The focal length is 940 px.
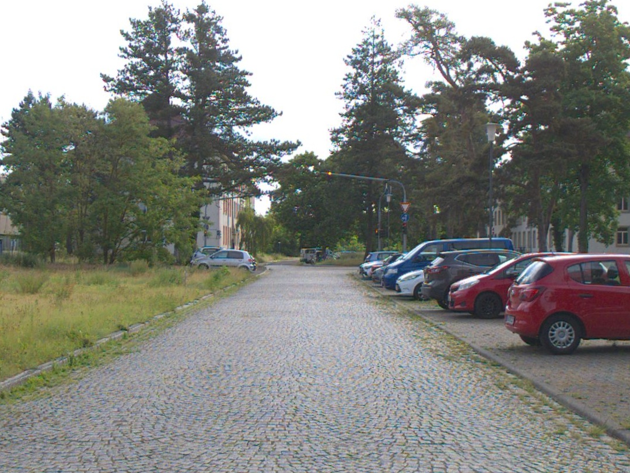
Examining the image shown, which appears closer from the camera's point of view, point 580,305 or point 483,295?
point 580,305

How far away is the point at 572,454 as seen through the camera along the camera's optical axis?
743 cm

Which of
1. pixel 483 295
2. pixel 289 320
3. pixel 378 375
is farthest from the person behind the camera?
pixel 483 295

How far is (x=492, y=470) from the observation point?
661cm

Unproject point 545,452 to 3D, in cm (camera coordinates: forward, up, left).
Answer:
(738, -158, -175)

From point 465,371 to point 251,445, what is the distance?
5.31 m

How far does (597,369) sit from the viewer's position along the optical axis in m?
12.7

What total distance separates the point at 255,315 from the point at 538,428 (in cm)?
1434

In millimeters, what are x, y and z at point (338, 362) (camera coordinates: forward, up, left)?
(12390, -1575, -301)

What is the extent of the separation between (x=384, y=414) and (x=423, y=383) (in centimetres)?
218

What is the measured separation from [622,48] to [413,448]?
2594 inches

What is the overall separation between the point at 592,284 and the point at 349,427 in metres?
7.97

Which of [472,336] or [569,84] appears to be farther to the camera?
[569,84]

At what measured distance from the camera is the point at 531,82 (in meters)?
56.9

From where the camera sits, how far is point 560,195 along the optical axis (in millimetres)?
70795

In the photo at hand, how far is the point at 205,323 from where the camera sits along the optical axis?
65.9ft

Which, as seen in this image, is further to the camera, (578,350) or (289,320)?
(289,320)

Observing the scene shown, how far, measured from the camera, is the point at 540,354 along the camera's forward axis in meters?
14.6

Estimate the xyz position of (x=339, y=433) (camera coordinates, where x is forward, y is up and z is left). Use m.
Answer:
(7.75, -1.54, -0.20)

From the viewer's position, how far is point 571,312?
15.1m

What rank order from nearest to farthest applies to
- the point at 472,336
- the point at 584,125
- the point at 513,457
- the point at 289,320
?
the point at 513,457, the point at 472,336, the point at 289,320, the point at 584,125

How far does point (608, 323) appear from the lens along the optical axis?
14.8 m

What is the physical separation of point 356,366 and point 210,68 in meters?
65.1
